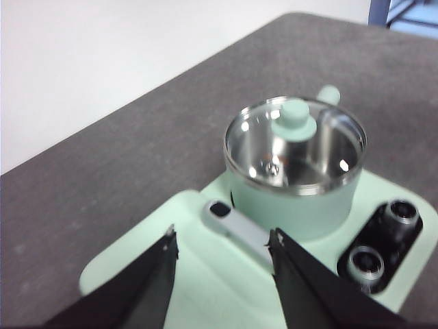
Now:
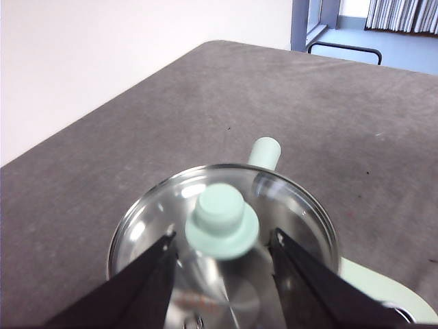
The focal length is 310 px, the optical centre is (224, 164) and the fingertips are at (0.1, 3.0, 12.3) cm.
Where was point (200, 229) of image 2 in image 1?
[280, 125]
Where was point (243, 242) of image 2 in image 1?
[305, 133]
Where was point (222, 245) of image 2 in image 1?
[292, 134]
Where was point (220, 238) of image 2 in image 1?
[292, 130]
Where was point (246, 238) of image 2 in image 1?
[307, 132]
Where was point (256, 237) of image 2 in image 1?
[313, 133]
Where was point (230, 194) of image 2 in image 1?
[302, 104]
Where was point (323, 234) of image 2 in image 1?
[358, 142]
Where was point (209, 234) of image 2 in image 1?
[285, 127]
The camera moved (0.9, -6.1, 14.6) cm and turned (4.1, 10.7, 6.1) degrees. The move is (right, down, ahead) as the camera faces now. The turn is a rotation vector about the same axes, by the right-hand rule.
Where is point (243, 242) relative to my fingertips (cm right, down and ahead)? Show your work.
In image 1: (305, 133)
Lens distortion: small
Corrected for the turn = (305, 133) rotated by (-4.1, -10.7, -6.1) degrees = (243, 151)
Parallax in y = 151 - 242 = -91 px
Pixels from centre = 151 - 164 = -13 px
Depth = (focal length * move down - pixels from centre * move ahead) / parallax = (310 * (-6.1) - (-13) * 14.6) / (-91) = (-1891 - (-189.8)) / (-91) = -1701.2 / (-91) = 18.7 cm
Right of the camera = (x - centre x) * depth / focal length = (243 - 224) * 18.7 / 310 = 1.1 cm
Down from the camera = (y - centre y) * depth / focal length = (242 - 164) * 18.7 / 310 = 4.7 cm
From the fingertips = (right, down, depth) - fingertips = (1.1, 4.7, 18.7) - (0.1, 3.0, 12.3) = (1.0, 1.7, 6.4) cm
Between the fingers? no
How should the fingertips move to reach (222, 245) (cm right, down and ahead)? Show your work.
In image 1: (292, 134)
Lens distortion: small
Corrected for the turn = (292, 134) rotated by (-4.1, -10.7, -6.1) degrees = (231, 153)
Parallax in y = 153 - 245 = -92 px
Pixels from centre = 153 - 164 = -11 px
Depth = (focal length * move down - pixels from centre * move ahead) / parallax = (310 * (-6.1) - (-11) * 14.6) / (-92) = (-1891 - (-160.6)) / (-92) = -1730.4 / (-92) = 18.8 cm
Right of the camera = (x - centre x) * depth / focal length = (222 - 224) * 18.8 / 310 = -0.1 cm
Down from the camera = (y - centre y) * depth / focal length = (245 - 164) * 18.8 / 310 = 4.9 cm
From the fingertips = (right, down, depth) - fingertips = (-0.1, 4.9, 18.8) - (0.1, 3.0, 12.3) = (-0.2, 1.9, 6.5) cm
Between the fingers? no
